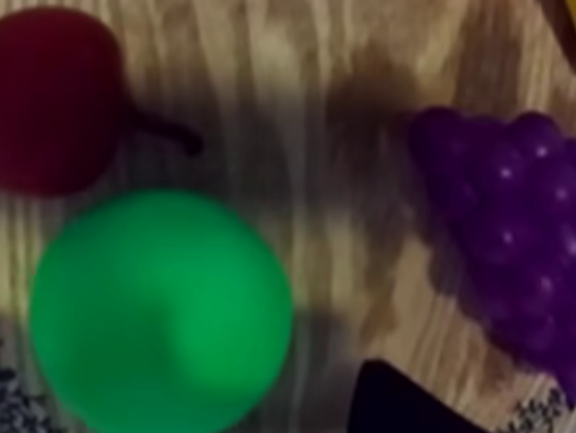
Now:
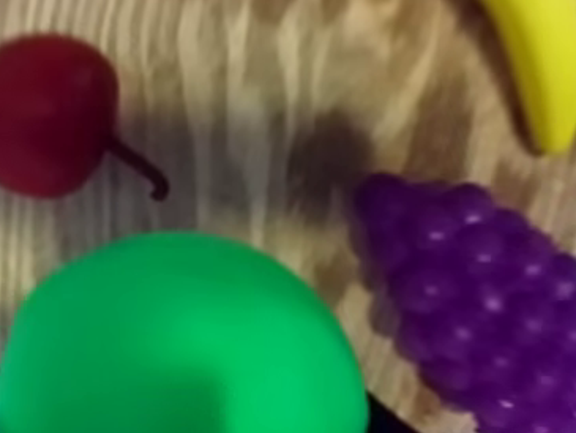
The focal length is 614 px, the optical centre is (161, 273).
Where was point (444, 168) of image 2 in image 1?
[496, 99]
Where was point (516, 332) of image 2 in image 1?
out of view
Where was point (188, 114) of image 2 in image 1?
[208, 62]
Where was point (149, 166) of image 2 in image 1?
[169, 125]
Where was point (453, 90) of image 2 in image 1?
[498, 12]
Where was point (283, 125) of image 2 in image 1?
[316, 65]
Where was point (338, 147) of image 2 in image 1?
[380, 85]
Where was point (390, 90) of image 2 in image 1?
[430, 17]
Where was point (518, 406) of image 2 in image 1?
out of view
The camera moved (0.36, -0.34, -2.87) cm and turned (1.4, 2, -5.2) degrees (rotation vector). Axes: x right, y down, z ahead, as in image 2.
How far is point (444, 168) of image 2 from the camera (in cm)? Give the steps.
In image 1: (496, 99)
Lens distortion: too large to triangulate
Estimated depth ≈ 20.4 cm
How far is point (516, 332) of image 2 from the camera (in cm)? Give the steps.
In image 1: out of view, so can't triangulate
Estimated depth ≈ 16.9 cm
